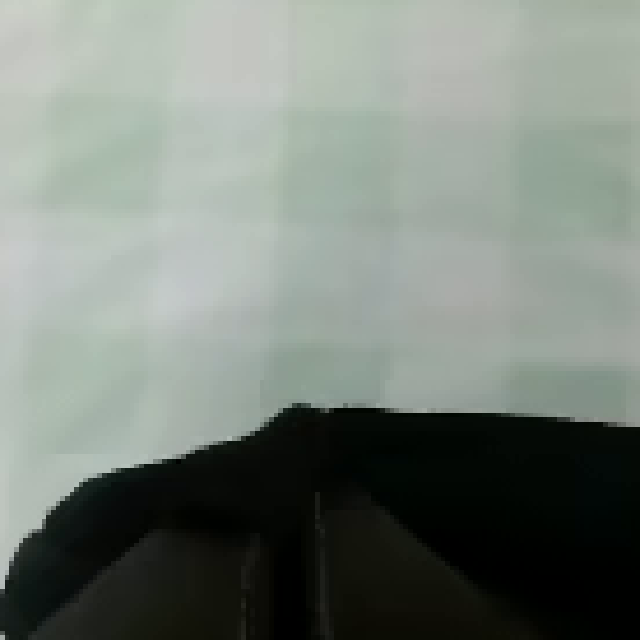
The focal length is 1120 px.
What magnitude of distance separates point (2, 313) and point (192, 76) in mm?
101

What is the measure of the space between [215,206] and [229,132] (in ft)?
0.08

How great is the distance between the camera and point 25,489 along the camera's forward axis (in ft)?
1.16

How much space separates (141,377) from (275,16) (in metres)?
0.13

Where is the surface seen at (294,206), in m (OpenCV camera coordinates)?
(-0.008, -0.038, 0.368)

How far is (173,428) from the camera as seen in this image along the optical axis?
358 millimetres

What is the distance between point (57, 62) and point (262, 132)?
0.07 metres

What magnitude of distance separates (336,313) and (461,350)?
0.04 m

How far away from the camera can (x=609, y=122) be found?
372 millimetres

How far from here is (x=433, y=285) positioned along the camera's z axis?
1.196 ft

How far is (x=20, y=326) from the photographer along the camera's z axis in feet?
1.19

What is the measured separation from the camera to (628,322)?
363 mm

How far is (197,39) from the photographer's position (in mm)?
376

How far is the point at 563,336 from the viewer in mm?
362

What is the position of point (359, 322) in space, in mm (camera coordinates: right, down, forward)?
(13, 1, 363)

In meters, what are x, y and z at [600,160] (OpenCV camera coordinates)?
(0.093, -0.053, 0.370)

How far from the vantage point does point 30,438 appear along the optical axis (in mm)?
357

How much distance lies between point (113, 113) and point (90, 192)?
1.10 inches
